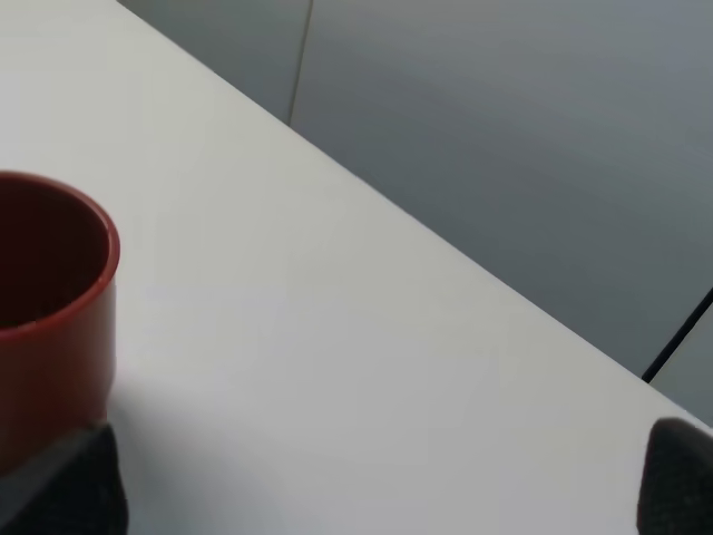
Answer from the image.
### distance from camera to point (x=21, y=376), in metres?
Close to 0.22 m.

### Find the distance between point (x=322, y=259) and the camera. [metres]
0.39 m.

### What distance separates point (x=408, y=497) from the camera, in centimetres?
30 cm from the camera.

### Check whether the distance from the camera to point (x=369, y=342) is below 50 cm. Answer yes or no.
yes

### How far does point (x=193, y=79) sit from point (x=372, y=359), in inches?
Roughly 10 in.

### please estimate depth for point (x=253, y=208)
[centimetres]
Point (x=253, y=208) sits about 41 cm away.

